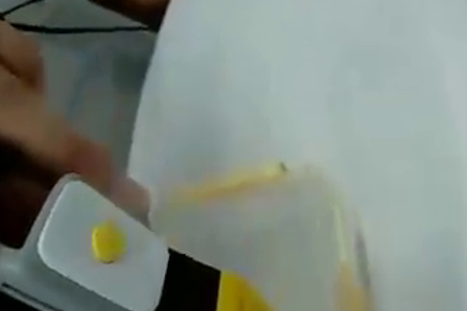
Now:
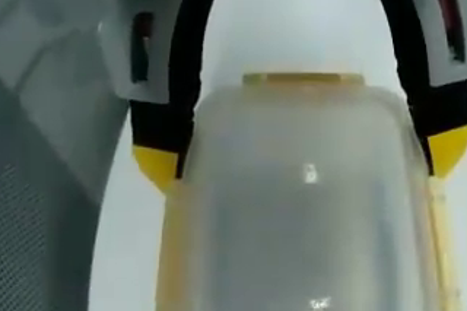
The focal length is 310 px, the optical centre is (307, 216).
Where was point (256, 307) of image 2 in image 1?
hidden
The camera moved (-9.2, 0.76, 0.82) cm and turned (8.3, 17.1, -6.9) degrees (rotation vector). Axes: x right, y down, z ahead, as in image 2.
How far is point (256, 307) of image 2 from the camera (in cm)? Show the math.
In image 1: hidden, so can't triangulate
Estimated depth ≈ 13.9 cm
